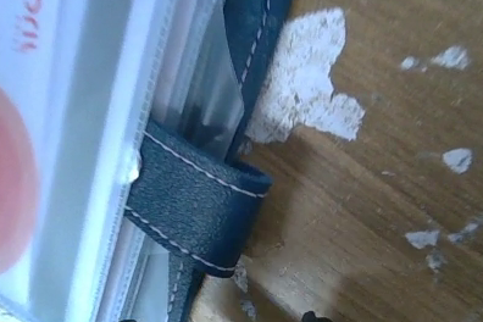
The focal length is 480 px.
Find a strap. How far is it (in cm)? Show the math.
Location: (194, 203)
Edge pixels: (139, 178), (250, 230)
Apparent size = sqrt((250 - 139)**2 + (230 - 178)**2) = 123 px
Actual size ~ 2.5 cm
Distance = focal length * actual size / apparent size = 480 * 2.5 / 123 = 9.8 cm
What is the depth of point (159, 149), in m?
0.10
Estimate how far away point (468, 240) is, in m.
0.09
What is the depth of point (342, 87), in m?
0.09
